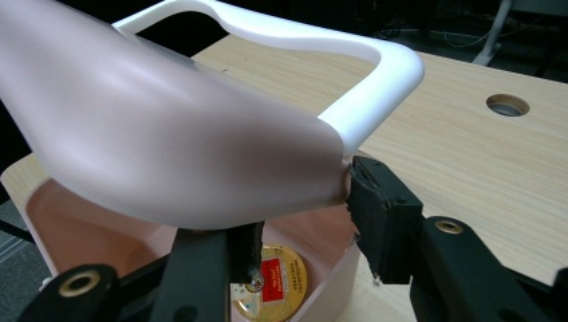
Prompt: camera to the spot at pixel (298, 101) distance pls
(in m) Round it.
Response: Its depth is about 0.46 m.

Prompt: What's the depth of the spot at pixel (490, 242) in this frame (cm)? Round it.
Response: Maybe 28 cm.

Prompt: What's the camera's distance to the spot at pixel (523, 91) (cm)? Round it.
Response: 41 cm, roughly.

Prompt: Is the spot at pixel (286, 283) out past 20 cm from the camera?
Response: Yes

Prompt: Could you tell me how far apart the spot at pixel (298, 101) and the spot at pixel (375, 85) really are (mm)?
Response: 353 mm or so.

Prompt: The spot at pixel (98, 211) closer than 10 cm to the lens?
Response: No

